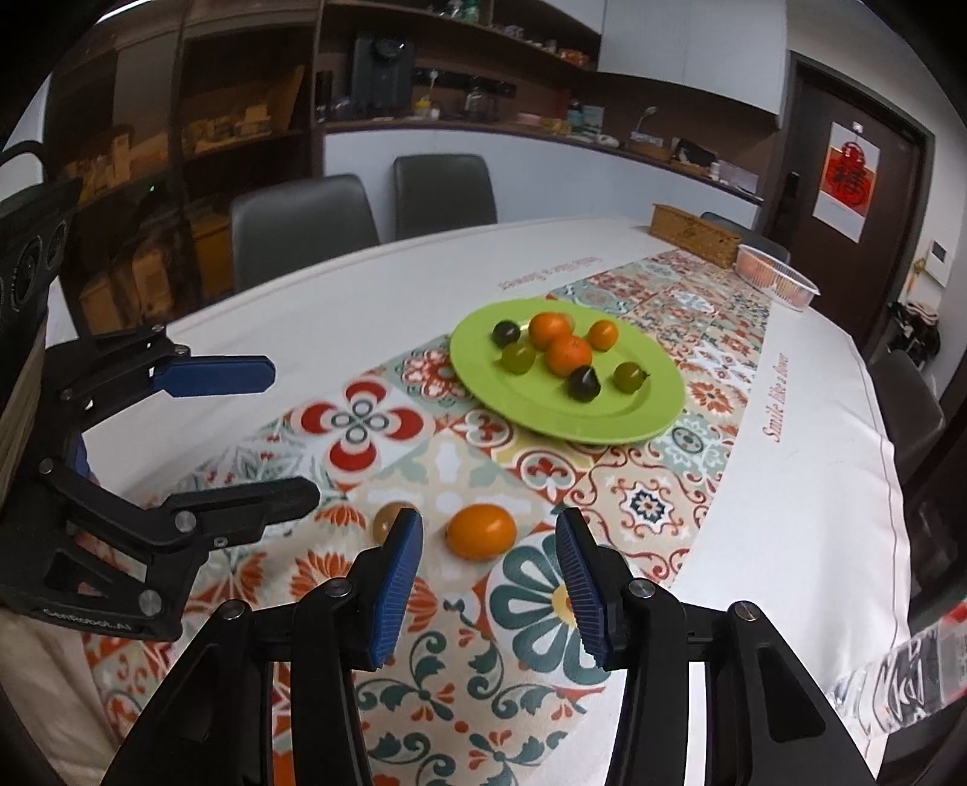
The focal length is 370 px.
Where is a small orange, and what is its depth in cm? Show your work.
Location: (569, 353)
Endpoints: (547, 364), (587, 343)
Apparent size = √((587 − 547)² + (364 − 343)²) = 45 px
Actual size ≈ 4.0 cm
Distance from the camera = focal length × actual size / apparent size = 370 × 4.0 / 45 = 32.9 cm
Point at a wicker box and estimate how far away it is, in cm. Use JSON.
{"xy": [672, 225], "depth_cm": 84.2}
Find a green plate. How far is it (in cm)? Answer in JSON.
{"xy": [535, 399], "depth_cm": 29.9}
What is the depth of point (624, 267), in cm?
61.5
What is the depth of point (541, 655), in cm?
16.1
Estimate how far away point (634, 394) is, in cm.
31.8
